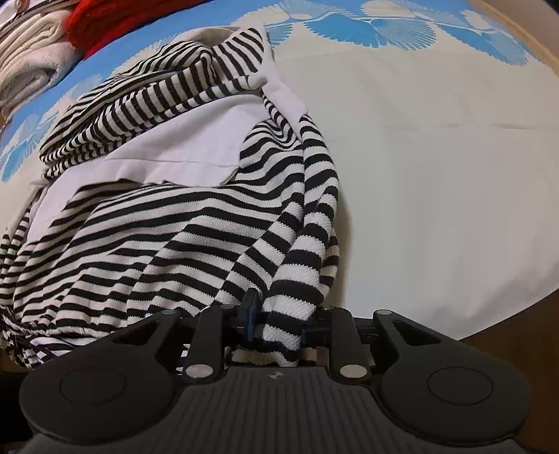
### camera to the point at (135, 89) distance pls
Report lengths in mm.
roughly 292 millimeters

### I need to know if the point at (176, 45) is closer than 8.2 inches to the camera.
no

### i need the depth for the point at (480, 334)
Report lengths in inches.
roughly 5.4 inches

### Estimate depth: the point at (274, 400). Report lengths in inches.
roughly 1.9 inches

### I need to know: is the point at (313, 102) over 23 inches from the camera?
no

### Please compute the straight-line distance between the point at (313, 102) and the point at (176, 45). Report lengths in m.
roughly 0.244 meters

